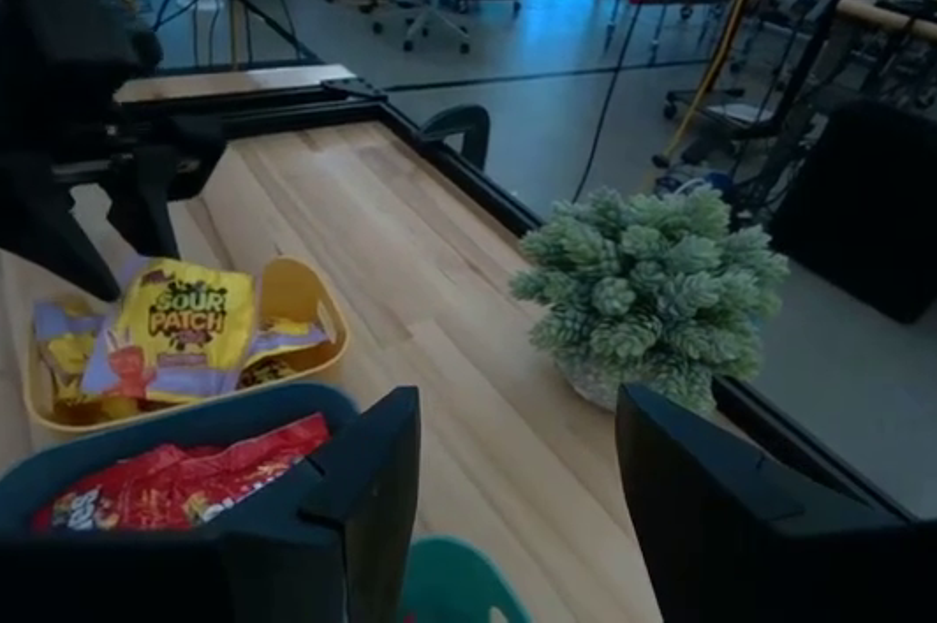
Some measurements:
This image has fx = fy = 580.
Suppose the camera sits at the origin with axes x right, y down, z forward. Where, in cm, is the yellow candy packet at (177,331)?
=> (-13.9, 1.1, 29.1)
